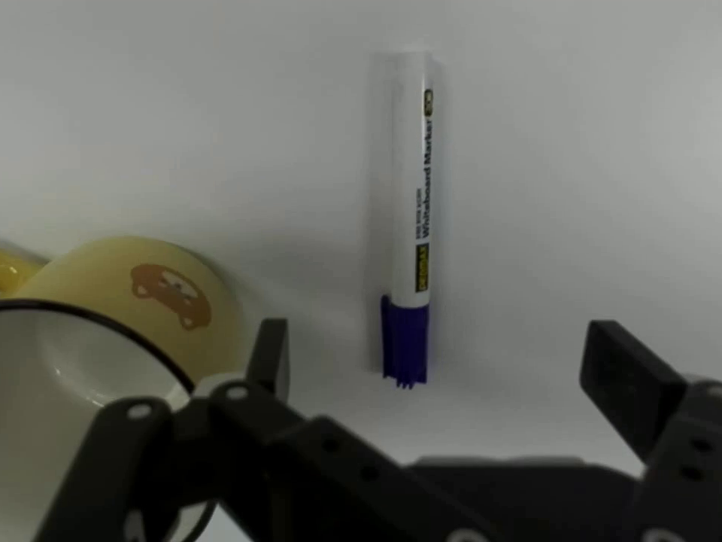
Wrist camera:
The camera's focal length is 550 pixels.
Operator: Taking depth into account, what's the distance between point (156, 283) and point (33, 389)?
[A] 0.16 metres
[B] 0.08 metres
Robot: B
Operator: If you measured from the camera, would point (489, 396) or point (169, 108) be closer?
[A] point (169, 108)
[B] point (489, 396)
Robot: A
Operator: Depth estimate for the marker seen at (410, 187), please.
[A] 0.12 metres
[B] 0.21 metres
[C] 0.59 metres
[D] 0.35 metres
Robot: B
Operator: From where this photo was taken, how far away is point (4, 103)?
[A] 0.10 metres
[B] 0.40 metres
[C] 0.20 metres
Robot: C
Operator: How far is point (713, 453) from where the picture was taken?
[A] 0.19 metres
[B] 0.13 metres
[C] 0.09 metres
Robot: C
